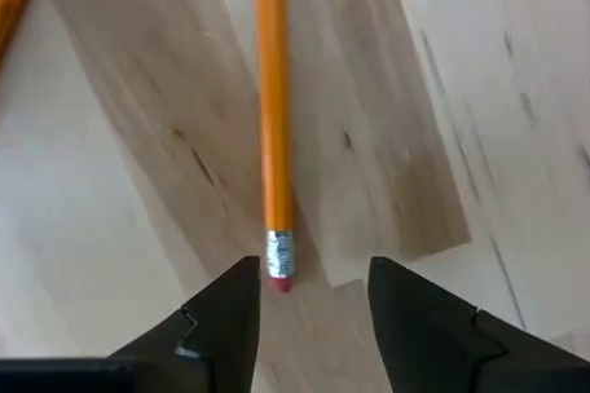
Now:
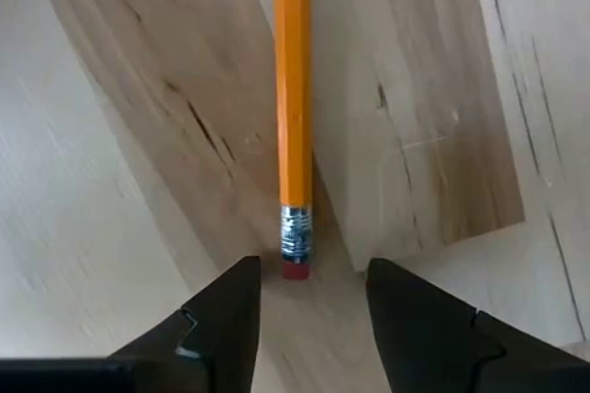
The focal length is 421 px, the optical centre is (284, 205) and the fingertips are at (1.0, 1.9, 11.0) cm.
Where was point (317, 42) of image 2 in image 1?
[294, 96]
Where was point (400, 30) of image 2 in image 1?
[359, 87]
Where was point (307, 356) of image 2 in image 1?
[292, 364]
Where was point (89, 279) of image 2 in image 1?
[102, 295]
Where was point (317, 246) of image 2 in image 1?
[298, 264]
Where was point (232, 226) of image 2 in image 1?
[226, 248]
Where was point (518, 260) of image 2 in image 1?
[468, 274]
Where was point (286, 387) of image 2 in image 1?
[274, 392]
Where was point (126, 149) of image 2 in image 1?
[138, 184]
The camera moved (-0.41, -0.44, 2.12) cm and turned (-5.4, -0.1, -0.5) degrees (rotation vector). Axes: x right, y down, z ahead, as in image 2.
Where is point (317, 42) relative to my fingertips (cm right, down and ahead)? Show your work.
In image 1: (294, 96)
Lens distortion: small
Without the rotation = (294, 96) rotated by (5.4, 0.1, 0.5) degrees = (296, 53)
Disparity in x = 296 − 317 = -21 px
Pixels from centre = 296 − 284 = 12 px
Depth = (focal length × move right − pixels from centre × move ahead) / disparity = (421 × (-0.41) − 12 × 2.12) / (-21) = (-172.61 − 25.44) / (-21) = -198.05 / (-21) = 9.4 cm
Right of the camera = (x − centre x) × depth / focal length = (317 − 284) × 9.4 / 421 = 0.7 cm
Down from the camera = (y − centre y) × depth / focal length = (42 − 205) × 9.4 / 421 = -3.6 cm
Offset = (right, down, depth) − fingertips = (0.7, -3.6, 9.4) − (1.0, 1.9, 11.0) = (-0.3, -5.5, -1.6) cm
Is that point where the fingertips would close? no
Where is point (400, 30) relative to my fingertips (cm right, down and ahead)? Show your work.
In image 1: (359, 87)
Lens distortion: small
Without the rotation = (359, 87) rotated by (5.4, 0.1, 0.5) degrees = (363, 44)
Disparity in x = 363 − 400 = -37 px
Pixels from centre = 363 − 284 = 79 px
Depth = (focal length × move right − pixels from centre × move ahead) / disparity = (421 × (-0.41) − 79 × 2.12) / (-37) = (-172.61 − 167.48) / (-37) = -340.09 / (-37) = 9.2 cm
Right of the camera = (x − centre x) × depth / focal length = (400 − 284) × 9.2 / 421 = 2.5 cm
Down from the camera = (y − centre y) × depth / focal length = (30 − 205) × 9.2 / 421 = -3.8 cm
Offset = (right, down, depth) − fingertips = (2.5, -3.8, 9.2) − (1.0, 1.9, 11.0) = (1.5, -5.7, -1.8) cm
Is that point where the fingertips would close? no
